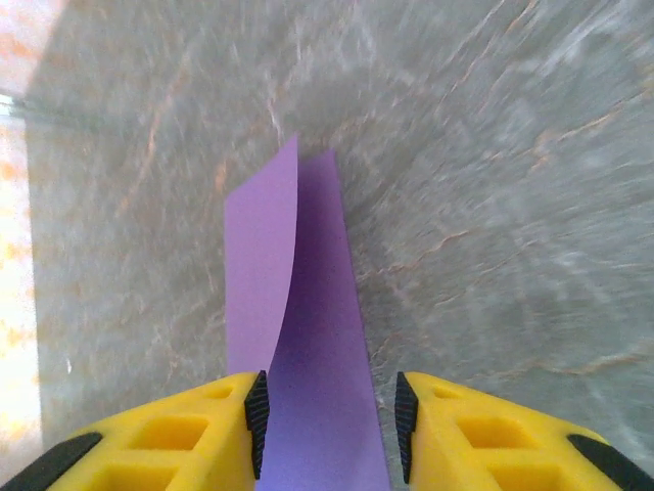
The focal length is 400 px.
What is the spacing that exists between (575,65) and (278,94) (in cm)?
14.7

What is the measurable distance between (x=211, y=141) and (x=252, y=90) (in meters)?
0.05

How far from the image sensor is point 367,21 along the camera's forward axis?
18.0 cm

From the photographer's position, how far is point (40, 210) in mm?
597

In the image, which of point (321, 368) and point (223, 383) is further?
point (321, 368)

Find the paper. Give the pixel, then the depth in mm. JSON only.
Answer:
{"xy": [307, 338], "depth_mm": 203}

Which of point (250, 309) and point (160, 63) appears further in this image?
point (160, 63)

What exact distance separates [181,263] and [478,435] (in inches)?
10.36

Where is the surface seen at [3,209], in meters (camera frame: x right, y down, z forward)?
(-0.552, -0.056, 0.667)

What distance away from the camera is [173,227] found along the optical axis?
0.30 m

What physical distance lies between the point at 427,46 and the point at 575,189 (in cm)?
8.1

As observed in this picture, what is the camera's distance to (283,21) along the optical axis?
0.22 metres

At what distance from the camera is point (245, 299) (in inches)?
9.02

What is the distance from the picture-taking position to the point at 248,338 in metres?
0.23

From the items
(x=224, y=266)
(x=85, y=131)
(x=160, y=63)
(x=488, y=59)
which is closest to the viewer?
(x=488, y=59)

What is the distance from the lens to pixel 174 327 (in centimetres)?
30.5

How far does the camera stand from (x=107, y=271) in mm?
401

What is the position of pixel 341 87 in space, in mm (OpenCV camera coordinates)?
(5, -74, 190)
